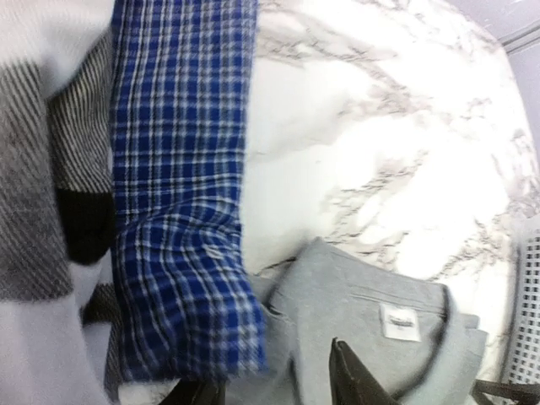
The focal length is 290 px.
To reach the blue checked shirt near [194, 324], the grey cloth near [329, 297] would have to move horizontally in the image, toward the left.
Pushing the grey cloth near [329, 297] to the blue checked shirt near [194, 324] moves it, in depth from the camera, closer
